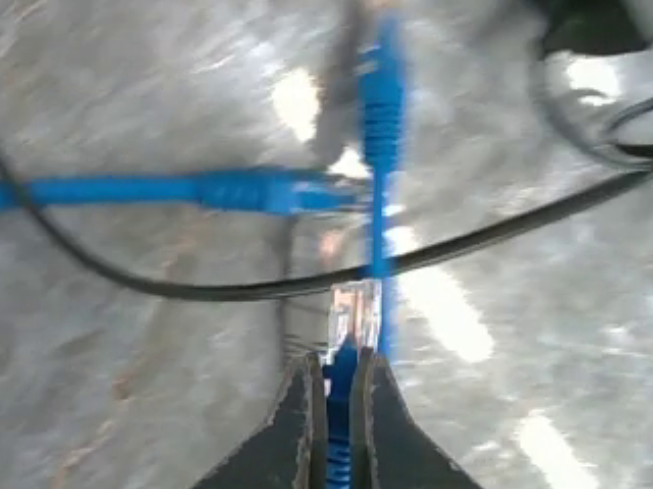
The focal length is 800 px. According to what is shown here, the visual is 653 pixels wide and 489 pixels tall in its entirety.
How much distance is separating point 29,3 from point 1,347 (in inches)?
2.99

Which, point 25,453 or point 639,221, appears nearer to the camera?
point 25,453

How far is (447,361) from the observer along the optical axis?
0.761 ft

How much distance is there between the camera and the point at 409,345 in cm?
22.5

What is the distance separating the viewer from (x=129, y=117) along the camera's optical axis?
184 mm

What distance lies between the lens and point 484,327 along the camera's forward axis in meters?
0.235

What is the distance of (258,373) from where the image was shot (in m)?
0.209

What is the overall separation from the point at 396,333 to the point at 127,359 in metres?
0.074

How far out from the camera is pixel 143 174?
0.188 metres

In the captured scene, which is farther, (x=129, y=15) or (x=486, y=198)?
(x=486, y=198)

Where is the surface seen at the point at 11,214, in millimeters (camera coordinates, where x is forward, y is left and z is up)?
(178, 69, 6)

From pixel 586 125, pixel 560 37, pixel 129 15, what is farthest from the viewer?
pixel 586 125

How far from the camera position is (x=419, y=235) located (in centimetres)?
22.0

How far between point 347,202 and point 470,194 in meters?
0.039

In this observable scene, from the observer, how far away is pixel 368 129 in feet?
0.658

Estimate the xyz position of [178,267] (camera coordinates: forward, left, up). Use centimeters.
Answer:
(19.5, 3.6, -0.6)

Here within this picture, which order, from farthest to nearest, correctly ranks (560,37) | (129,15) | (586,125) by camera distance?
(586,125) → (560,37) → (129,15)

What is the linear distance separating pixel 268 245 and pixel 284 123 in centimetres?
3.1

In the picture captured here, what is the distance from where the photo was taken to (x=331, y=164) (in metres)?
0.206

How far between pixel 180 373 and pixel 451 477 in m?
0.122

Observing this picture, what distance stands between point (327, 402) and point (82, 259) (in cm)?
8.7

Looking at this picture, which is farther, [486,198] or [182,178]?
[486,198]

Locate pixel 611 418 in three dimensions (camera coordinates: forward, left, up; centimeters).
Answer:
(26.3, -9.6, -5.9)
